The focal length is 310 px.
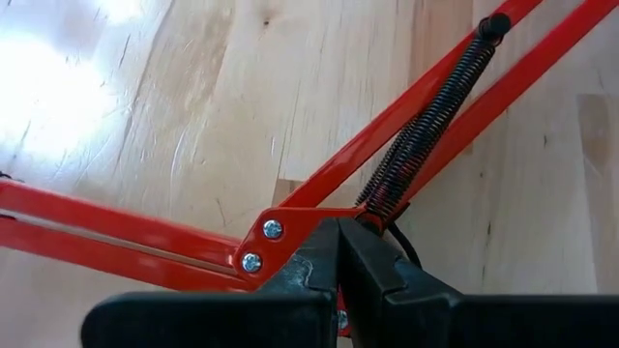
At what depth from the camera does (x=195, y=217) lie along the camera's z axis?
15.3 cm

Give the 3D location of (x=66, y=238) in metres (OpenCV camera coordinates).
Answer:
(-0.096, 0.024, 0.121)

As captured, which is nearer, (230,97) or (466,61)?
(466,61)

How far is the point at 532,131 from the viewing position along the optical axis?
0.143 m

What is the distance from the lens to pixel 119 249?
12.0 centimetres

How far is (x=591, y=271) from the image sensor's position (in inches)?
4.86

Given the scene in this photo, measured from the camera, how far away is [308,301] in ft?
0.115

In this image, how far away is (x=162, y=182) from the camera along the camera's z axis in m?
0.161

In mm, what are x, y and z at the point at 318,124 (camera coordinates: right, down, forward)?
(4, -27, 159)

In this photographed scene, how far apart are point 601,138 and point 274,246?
15.1 centimetres

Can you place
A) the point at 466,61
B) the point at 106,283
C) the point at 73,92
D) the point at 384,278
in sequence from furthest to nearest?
the point at 73,92 → the point at 106,283 → the point at 466,61 → the point at 384,278

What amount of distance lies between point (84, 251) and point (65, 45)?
156 millimetres

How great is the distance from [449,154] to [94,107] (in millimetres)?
193

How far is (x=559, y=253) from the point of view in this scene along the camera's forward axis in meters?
0.127

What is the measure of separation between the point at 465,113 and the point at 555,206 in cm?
5.8

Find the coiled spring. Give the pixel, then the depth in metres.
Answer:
(425, 135), 0.115 metres

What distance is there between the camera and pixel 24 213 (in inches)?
4.77

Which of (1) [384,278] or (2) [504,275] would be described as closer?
(1) [384,278]
